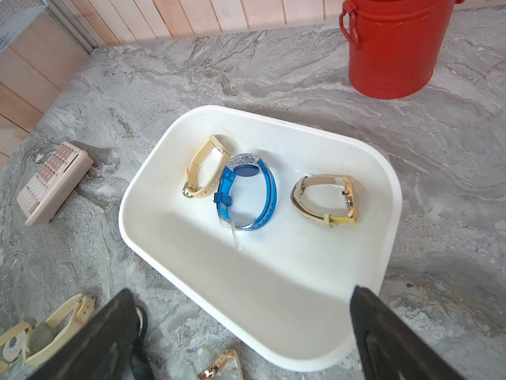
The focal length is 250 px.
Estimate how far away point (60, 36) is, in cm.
62.4
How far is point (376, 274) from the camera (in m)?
0.163
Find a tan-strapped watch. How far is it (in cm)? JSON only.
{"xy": [326, 220], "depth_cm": 23.6}
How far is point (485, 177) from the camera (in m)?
0.225
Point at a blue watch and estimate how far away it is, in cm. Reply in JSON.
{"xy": [244, 165], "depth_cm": 28.2}
